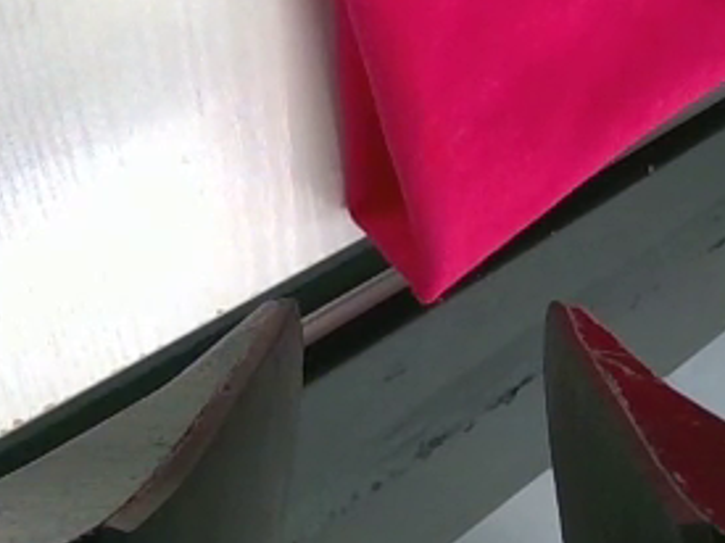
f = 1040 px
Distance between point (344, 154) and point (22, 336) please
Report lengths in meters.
0.080m
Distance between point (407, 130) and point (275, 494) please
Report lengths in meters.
0.100m
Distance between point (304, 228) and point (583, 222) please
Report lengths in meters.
0.118m
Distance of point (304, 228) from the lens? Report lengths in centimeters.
24.6cm
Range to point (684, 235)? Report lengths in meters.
0.381m
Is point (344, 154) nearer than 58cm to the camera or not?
Yes
